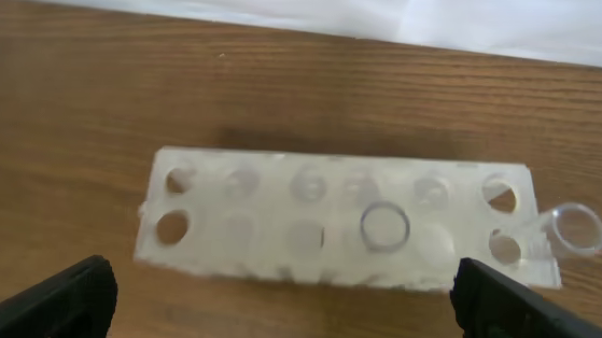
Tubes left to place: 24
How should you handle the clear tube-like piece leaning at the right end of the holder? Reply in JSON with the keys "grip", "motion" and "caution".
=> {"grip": "light pinch on the sides", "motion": "draw it out slowly along the direction it leans", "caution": "it may be fragile, so avoid squeezing hard or knocking the holder"}
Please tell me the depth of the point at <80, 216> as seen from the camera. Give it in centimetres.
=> I'd say 25.9 centimeters.
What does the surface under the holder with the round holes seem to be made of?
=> Brown wood, or a wood-look material
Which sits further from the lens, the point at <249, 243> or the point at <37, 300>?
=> The point at <249, 243> is further away.
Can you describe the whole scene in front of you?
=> A pale, translucent holder with two rows of round holes lies on a brown wood-grain surface, with clear tube-like pieces in or on it, including one leaning out at the right end. A strip of white material runs along the top of the view. The dark tips of my gripper show at the lower left and lower right.
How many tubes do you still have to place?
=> I still have 24 tubes to place.
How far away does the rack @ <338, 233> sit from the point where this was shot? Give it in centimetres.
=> Around 16.3 centimeters.
